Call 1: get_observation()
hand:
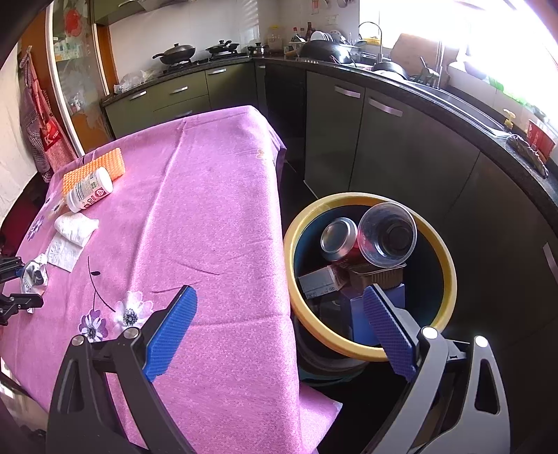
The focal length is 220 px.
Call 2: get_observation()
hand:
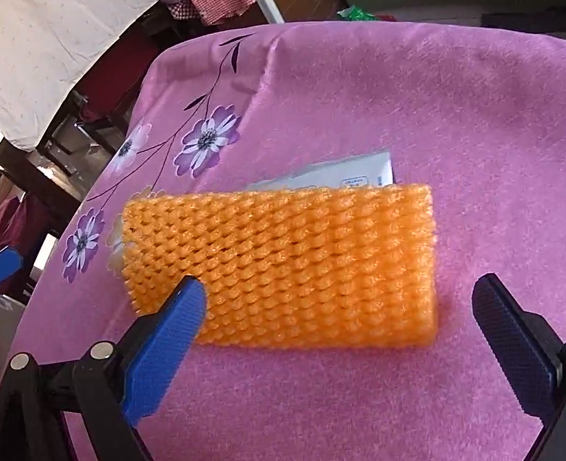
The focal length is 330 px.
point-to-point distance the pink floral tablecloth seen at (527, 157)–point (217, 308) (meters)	0.151
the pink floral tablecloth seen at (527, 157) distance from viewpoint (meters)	0.118
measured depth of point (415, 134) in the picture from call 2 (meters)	0.154
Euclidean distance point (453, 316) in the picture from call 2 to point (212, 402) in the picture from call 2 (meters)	0.114
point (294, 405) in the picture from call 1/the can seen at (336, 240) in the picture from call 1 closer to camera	point (294, 405) in the picture from call 1
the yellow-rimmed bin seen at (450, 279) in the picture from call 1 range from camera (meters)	0.199
